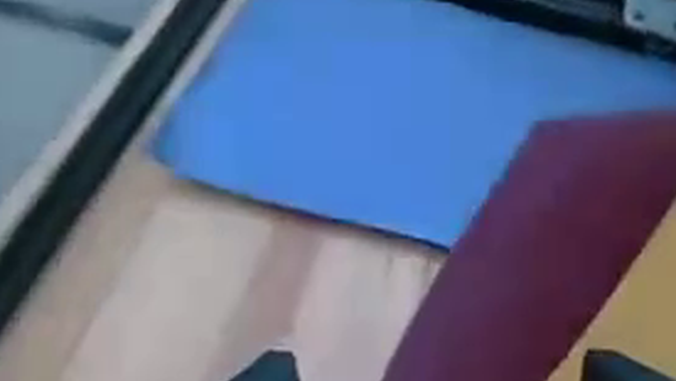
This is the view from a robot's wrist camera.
Please report the distance between the lens and pixel [512, 38]. In inches, please.
=> 23.0
How far is pixel [215, 6] from pixel [512, 119] (inches)?
=> 8.6
Find the real distance, not the image one, between pixel [620, 99] and pixel [512, 38]. In inches, please.
=> 3.6
So how far away from us is pixel [60, 79] in this picture (inches)?
=> 63.8
Give me the depth of pixel [448, 153]. In inches, please.
=> 19.5
What distance is pixel [242, 224] from the camera at (inches)?
=> 17.5
